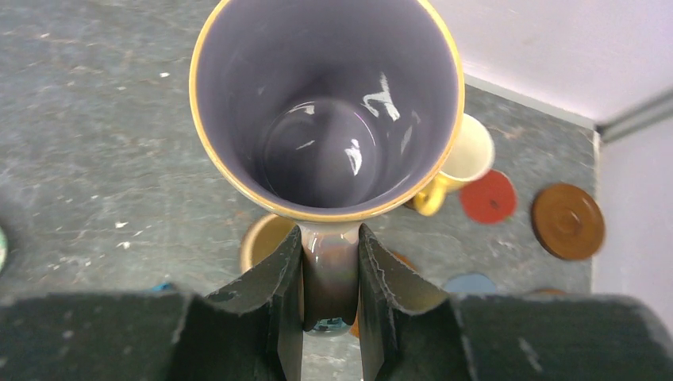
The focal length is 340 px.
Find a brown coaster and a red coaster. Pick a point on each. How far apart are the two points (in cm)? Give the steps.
Brown coaster: at (568, 224), depth ≈ 47.5 cm
Red coaster: at (486, 194), depth ≈ 47.6 cm
Difference across the image ≈ 12.2 cm
Depth difference = 47.6 - 47.5 = 0.1 cm
Straight-line distance = √(difference across the image² + depth difference²) = √(12.2² + 0.1²) = 12.2 cm
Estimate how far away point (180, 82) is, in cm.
45.1
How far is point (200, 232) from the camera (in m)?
0.40
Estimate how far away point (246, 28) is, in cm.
11.5
